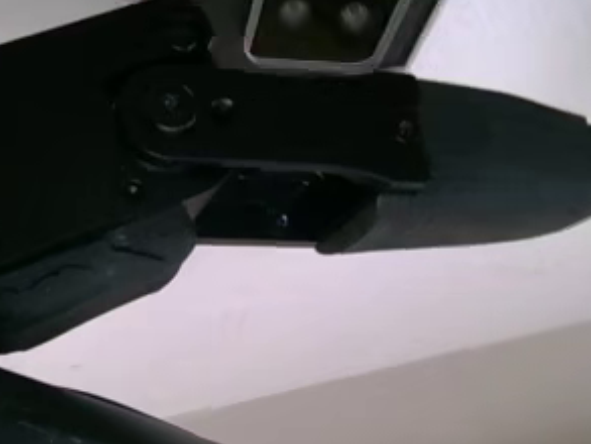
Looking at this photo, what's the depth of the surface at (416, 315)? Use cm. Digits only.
67.5
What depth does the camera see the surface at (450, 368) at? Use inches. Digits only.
33.2
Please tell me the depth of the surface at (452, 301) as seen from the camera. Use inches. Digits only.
26.4
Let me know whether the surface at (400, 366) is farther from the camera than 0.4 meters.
yes
